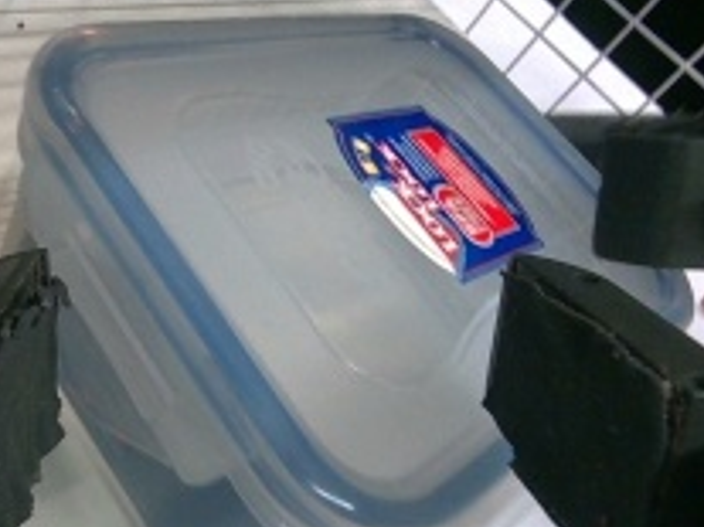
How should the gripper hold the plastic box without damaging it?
Grip it firmly but gently by its rigid edges, since squeezing too hard could bend the plastic.

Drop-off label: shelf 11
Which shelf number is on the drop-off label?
The drop-off label says shelf 11.

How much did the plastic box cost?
I can't tell its price from the photo.

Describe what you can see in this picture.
A translucent plastic box with a blue-tinted rim fills much of the view, and a blue, red and white label is stuck on its lid. Dark gripper fingers show at the left and right edges. A white wire grid is visible in the top right corner.

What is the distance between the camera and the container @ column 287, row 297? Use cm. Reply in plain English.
I'd say 10.3 cm.

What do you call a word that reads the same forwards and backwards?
It is called a palindrome.

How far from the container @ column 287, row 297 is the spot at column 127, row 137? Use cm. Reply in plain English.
About 3.3 cm.

